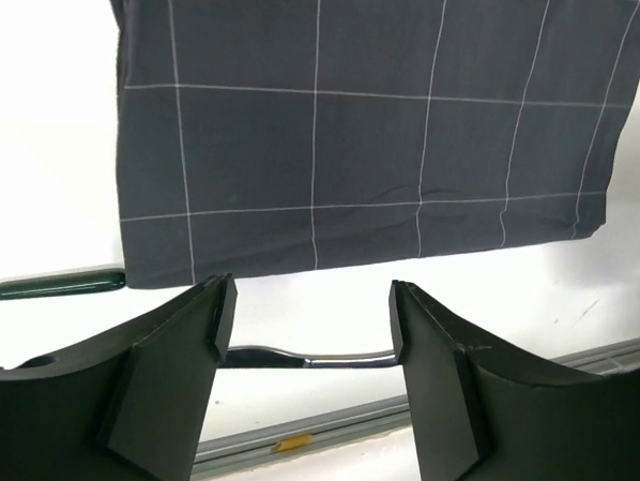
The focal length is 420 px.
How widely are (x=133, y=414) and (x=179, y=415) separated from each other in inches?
1.02

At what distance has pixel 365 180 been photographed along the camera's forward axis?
0.348 m

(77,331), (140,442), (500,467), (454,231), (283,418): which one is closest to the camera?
(500,467)

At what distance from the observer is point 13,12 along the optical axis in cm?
23.8

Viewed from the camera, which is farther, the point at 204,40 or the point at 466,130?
the point at 466,130

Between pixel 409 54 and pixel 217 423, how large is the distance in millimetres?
368

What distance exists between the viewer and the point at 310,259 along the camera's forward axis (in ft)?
1.143

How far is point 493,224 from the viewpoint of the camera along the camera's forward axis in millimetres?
407

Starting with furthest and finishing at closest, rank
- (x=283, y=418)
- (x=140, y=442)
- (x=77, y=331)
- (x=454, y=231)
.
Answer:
(x=283, y=418) > (x=454, y=231) > (x=77, y=331) > (x=140, y=442)

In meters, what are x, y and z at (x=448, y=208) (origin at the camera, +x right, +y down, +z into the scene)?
(0.118, -0.029, 0.384)

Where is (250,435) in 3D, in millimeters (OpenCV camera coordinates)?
(-69, 196, 423)

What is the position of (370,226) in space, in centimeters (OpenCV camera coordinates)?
(4.4, -1.2, 36.3)

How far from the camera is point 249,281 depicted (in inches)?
13.91

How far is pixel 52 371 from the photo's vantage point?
0.068m

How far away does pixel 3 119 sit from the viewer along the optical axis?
0.837 ft

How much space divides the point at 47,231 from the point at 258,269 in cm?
14.9

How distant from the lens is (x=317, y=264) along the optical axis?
35.0cm

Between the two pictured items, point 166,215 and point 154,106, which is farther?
point 166,215

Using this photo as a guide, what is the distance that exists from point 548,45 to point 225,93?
0.277 m

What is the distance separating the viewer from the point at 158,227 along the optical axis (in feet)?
0.982

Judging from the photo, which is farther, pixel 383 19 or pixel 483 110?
pixel 483 110

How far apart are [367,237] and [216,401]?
207 mm

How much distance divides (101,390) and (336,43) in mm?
285
